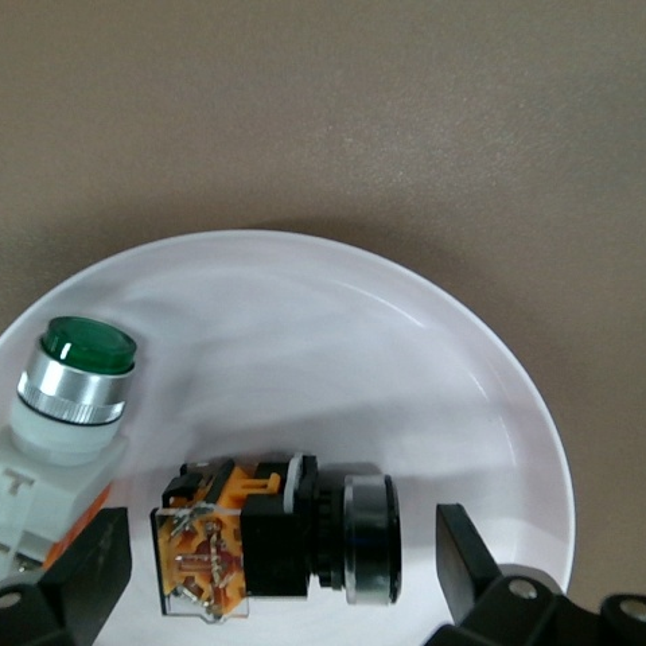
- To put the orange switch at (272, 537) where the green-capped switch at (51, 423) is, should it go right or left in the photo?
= left
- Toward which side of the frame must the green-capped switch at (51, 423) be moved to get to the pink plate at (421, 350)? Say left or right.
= right
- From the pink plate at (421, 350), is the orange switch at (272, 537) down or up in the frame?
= down
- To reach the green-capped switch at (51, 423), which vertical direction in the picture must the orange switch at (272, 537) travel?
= up
